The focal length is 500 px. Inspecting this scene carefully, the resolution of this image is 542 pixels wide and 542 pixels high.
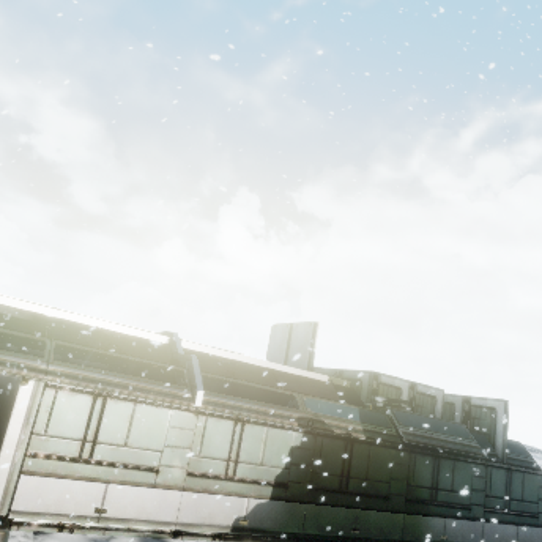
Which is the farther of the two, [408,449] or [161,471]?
[408,449]

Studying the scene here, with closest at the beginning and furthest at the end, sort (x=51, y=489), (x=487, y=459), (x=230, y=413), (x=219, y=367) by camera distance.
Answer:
1. (x=51, y=489)
2. (x=230, y=413)
3. (x=219, y=367)
4. (x=487, y=459)

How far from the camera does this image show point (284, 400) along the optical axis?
2138 centimetres

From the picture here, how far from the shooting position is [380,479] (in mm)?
14867

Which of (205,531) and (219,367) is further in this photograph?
(219,367)

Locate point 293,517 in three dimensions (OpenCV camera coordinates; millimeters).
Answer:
(546, 6464, 13181)

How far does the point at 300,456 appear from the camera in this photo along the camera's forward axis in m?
13.5

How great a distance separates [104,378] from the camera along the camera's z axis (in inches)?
456

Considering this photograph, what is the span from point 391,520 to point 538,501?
23.1ft

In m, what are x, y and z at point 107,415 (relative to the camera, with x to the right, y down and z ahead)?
(-3.65, 3.25, 11.01)

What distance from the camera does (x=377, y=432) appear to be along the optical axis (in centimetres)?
1570

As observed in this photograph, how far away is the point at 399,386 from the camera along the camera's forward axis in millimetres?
18385

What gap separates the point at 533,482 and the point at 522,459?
3.06 feet

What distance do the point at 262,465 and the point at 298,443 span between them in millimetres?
1211

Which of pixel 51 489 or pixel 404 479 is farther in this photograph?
pixel 404 479

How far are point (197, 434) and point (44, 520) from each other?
367 centimetres

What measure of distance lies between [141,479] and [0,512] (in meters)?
2.85

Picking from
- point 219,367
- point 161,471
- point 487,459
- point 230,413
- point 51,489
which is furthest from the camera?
point 487,459

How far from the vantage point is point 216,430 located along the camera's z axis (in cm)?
1234

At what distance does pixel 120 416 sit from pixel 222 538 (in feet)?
13.0

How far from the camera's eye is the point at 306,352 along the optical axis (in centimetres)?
2150

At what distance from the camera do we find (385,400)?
1713 centimetres

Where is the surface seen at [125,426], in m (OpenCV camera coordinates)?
(-3.31, 3.54, 11.18)
